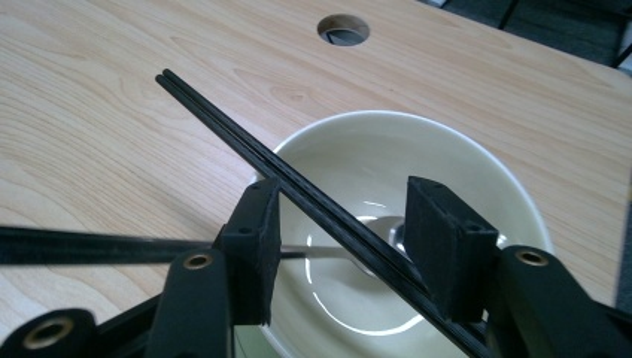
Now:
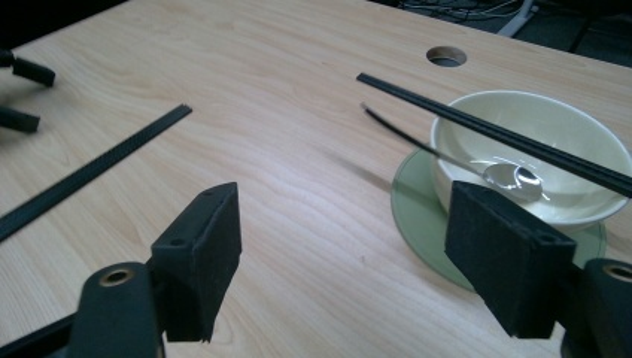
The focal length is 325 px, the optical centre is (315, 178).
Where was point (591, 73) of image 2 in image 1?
[517, 58]
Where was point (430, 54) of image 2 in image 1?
[324, 25]
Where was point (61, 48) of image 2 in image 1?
out of view
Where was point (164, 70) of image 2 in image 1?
out of view
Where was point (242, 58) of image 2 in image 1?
[53, 29]
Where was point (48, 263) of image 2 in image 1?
out of view
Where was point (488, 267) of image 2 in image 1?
on the gripper
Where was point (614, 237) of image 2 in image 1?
hidden
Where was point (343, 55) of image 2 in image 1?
[204, 27]
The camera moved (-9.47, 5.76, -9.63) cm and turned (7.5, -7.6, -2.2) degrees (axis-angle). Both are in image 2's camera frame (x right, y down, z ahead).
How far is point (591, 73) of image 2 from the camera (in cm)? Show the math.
In image 1: (517, 58)
Lens distortion: small
Corrected for the turn = (517, 58) rotated by (-7.5, 7.6, 2.2) degrees = (577, 104)
Parallax in y = 104 − 73 = 31 px
Pixels from centre = 104 − 178 = -74 px
Depth = (focal length × move down − pixels from centre × move ahead) / parallax = (325 × 5.76 − (-74) × (-9.63)) / 31 = (1872 − 712.62) / 31 = 1159.38 / 31 = 37.4 cm
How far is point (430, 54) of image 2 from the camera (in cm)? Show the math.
In image 1: (324, 25)
Lens distortion: small
Corrected for the turn = (324, 25) rotated by (-7.5, 7.6, 2.2) degrees = (371, 74)
Parallax in x = 371 − 430 = -59 px
Pixels from centre = 371 − 315 = 56 px
Depth = (focal length × move right − pixels from centre × move ahead) / parallax = (325 × (-9.47) − 56 × (-9.63)) / (-59) = (-3077.75 − (-539.28)) / (-59) = -2538.47 / (-59) = 43.0 cm
